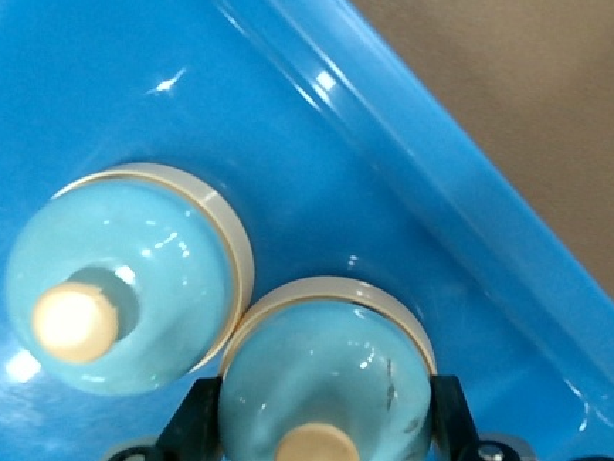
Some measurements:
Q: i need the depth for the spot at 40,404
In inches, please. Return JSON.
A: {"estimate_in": 7.7}
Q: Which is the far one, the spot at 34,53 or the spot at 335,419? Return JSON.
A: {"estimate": "spot at 34,53"}
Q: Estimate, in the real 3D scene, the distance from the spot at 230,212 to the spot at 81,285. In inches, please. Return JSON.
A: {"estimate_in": 1.8}
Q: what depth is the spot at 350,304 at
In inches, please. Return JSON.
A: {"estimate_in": 5.7}
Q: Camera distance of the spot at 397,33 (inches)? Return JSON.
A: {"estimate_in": 5.9}
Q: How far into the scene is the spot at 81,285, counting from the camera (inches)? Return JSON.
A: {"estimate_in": 5.6}
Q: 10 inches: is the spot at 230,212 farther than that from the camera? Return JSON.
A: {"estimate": false}
